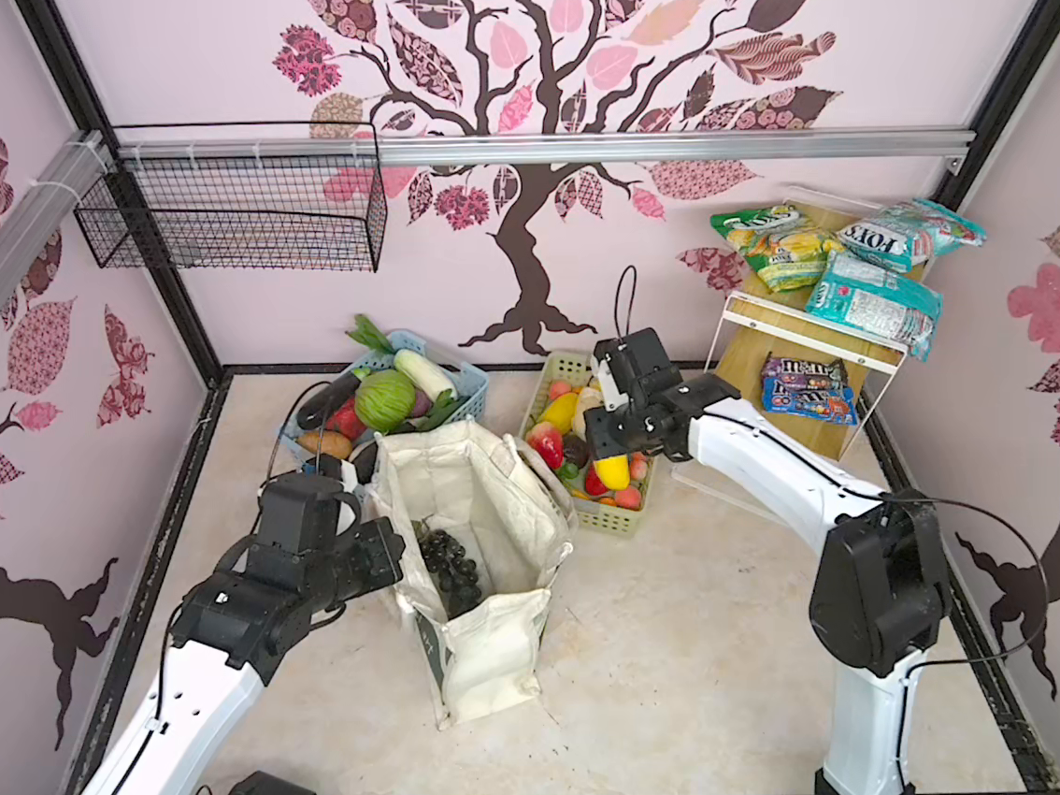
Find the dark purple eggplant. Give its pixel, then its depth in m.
(312, 414), 1.046 m
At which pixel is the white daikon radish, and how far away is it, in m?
(433, 380), 1.144 m
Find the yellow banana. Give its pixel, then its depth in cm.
(559, 413), 110.3 cm
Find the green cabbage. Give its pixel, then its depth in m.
(385, 397), 1.037 m
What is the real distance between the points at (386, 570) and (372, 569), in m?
0.016
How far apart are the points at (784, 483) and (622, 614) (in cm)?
42.4
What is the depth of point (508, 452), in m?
0.818
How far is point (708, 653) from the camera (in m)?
0.900
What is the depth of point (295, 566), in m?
0.553
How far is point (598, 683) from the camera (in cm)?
87.7
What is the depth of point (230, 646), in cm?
49.0
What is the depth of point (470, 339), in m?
1.235
